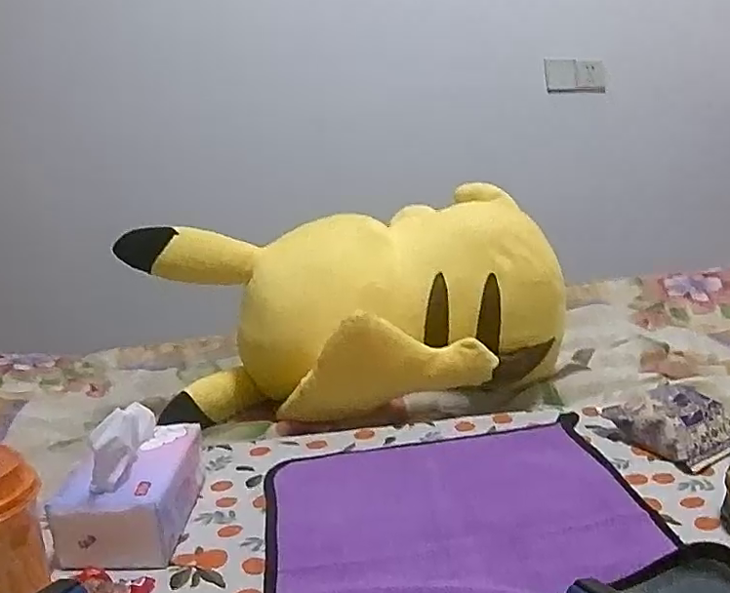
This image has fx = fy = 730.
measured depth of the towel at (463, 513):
0.545 m.
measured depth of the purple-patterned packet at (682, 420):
0.625 m.
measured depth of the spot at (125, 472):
0.526 m.
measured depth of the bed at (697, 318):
1.083 m.
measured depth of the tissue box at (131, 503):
0.492 m.
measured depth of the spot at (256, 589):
0.468 m.
